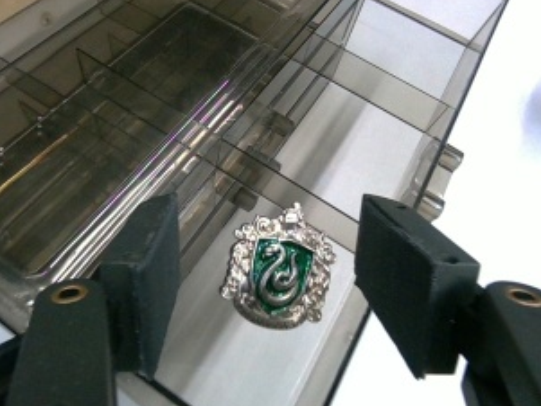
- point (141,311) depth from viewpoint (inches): 2.7
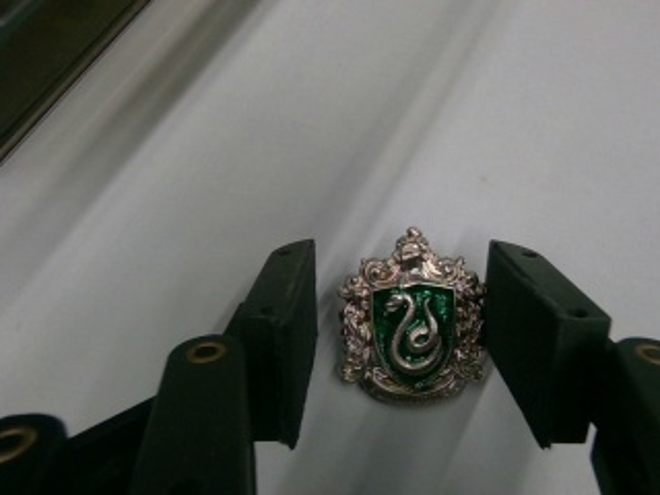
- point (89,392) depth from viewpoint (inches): 4.4
